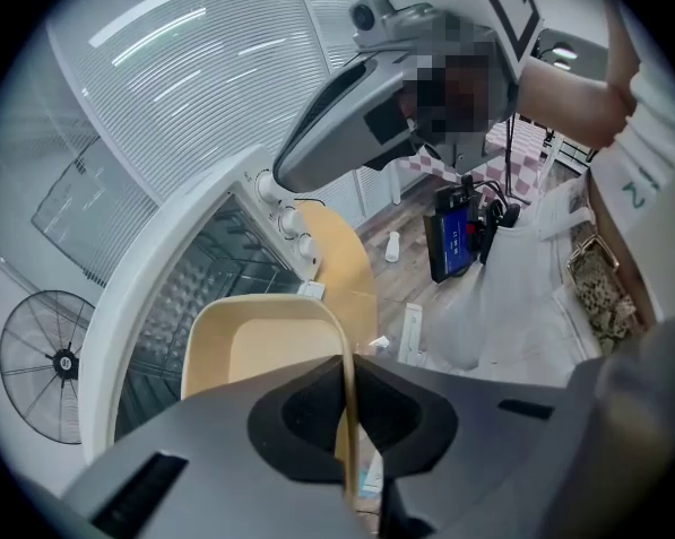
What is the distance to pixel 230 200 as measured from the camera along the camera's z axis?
0.602 ft

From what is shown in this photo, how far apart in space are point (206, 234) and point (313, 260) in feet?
0.734

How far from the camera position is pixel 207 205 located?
0.138 meters

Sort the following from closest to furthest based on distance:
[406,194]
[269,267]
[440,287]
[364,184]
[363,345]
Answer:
[363,345] → [269,267] → [440,287] → [364,184] → [406,194]

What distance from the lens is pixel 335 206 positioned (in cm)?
134.5

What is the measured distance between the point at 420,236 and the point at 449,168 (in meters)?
0.634

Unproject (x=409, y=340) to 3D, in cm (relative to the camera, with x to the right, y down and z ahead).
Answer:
(12.3, 12.3, 26.7)

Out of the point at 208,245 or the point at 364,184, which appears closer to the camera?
the point at 208,245

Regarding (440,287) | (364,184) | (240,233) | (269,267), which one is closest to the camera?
(240,233)

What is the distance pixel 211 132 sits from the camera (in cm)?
54.3

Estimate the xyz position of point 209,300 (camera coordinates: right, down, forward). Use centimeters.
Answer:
(-32.1, 7.8, 37.0)

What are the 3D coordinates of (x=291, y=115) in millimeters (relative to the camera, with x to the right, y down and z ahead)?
(-249, -805, 694)

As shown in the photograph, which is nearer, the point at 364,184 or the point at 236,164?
the point at 236,164

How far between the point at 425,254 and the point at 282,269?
4.246 ft

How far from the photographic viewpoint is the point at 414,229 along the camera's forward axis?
148.3cm

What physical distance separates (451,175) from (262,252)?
1.286 metres

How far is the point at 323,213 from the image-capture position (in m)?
0.519

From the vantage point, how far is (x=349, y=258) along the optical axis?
39.2 centimetres

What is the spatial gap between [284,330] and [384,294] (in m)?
1.159

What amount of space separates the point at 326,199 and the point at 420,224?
0.923 meters

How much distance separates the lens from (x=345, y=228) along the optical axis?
1.488ft

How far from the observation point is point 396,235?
1.433 metres
